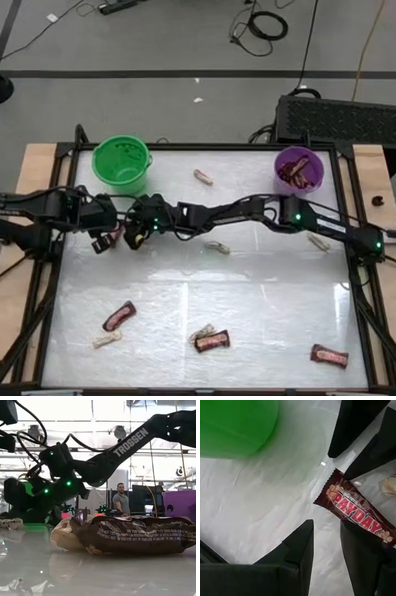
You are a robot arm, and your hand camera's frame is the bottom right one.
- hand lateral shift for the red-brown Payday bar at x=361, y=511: Right: 44 millimeters
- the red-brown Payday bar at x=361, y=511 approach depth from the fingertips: 79 millimeters
